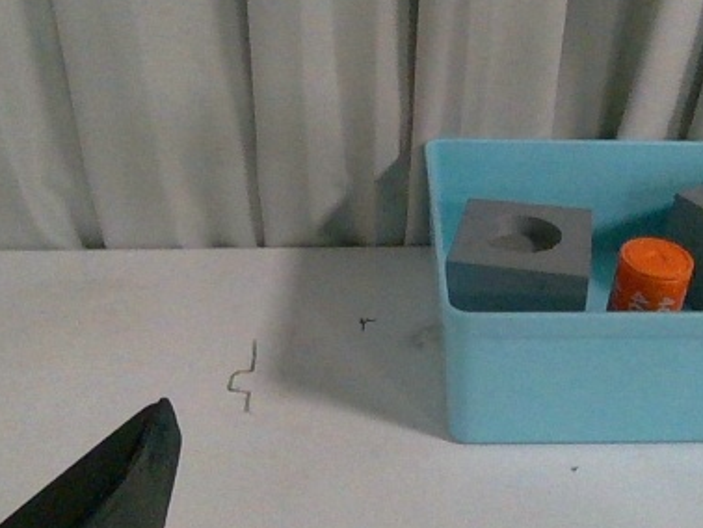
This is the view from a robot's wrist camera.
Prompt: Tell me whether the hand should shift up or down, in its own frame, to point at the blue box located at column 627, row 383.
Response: down

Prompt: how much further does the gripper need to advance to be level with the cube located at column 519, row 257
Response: approximately 31.7 cm

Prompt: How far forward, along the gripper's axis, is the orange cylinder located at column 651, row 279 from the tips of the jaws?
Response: approximately 31.1 cm

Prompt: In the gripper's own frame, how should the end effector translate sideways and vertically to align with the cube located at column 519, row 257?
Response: right by 6.7 cm and down by 16.1 cm

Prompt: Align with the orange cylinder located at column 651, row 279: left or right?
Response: right

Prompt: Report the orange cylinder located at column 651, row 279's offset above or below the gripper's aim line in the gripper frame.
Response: down by 17.3 cm

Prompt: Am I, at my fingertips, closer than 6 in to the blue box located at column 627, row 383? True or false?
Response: false

